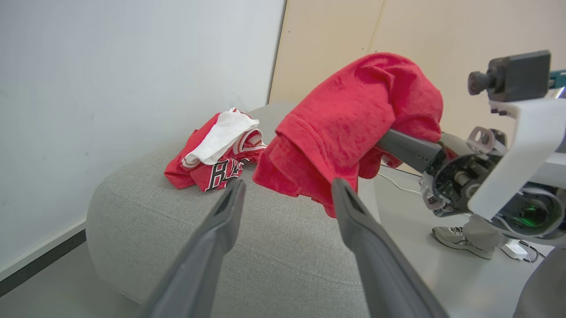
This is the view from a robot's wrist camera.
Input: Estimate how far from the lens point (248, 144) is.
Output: 0.403 metres
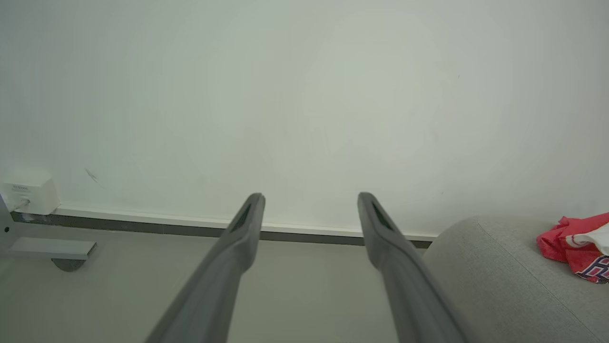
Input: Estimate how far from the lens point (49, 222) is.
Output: 0.586 metres
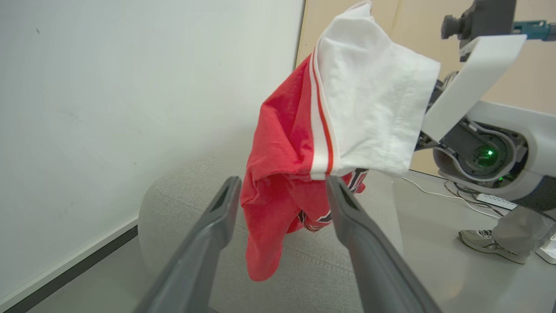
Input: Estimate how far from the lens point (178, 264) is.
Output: 0.062 metres
